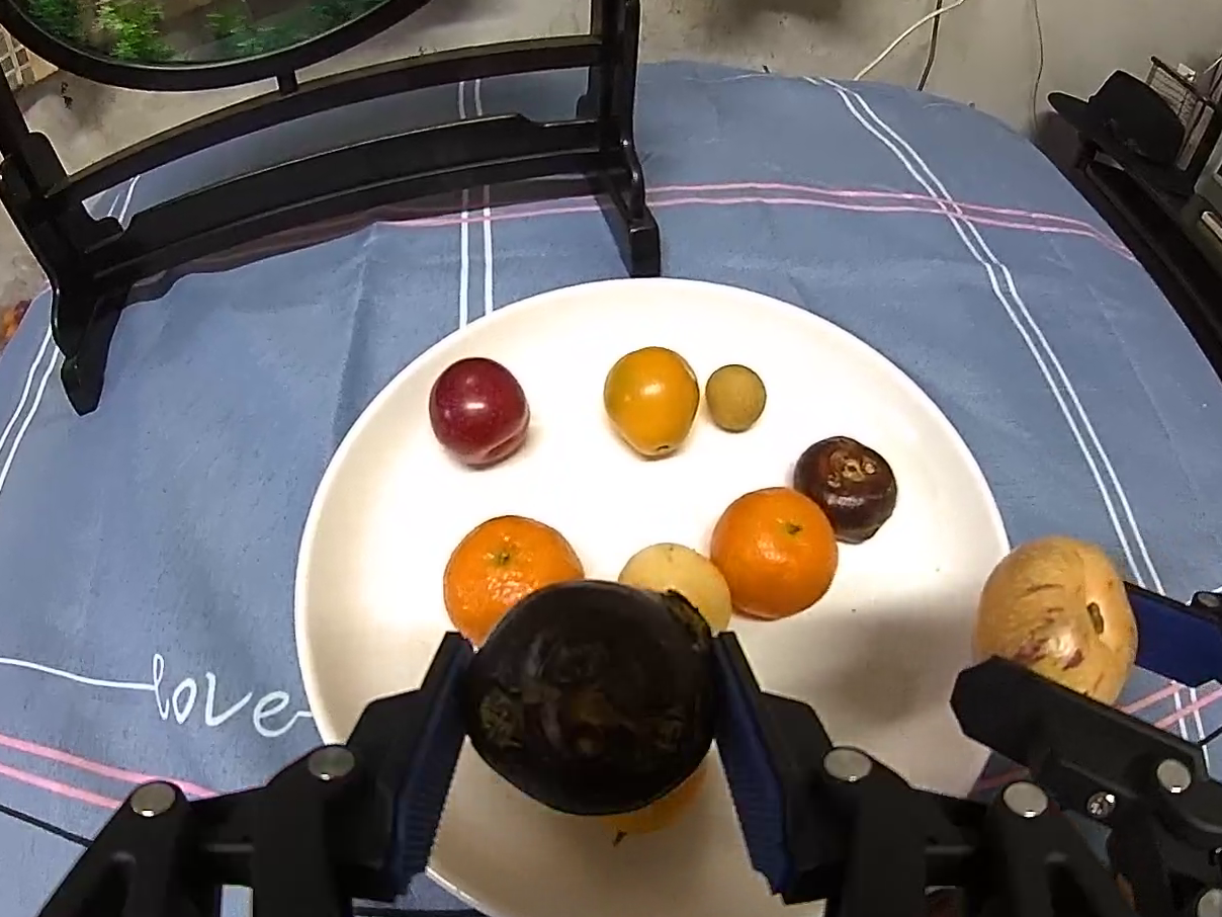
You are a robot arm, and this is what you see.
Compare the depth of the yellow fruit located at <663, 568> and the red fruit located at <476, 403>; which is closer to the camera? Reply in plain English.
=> For the yellow fruit located at <663, 568> versus the red fruit located at <476, 403>, closer to the camera is the yellow fruit.
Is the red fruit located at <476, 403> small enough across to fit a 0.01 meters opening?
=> no
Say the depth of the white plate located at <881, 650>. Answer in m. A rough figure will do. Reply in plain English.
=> The distance from the camera to the white plate located at <881, 650> is 0.20 meters.
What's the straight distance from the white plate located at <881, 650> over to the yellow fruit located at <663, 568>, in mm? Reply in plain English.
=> As the crow flies, the white plate located at <881, 650> to the yellow fruit located at <663, 568> is 93 millimeters.
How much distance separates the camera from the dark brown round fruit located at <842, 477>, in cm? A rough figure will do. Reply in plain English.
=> The range from the camera to the dark brown round fruit located at <842, 477> is 22 centimeters.
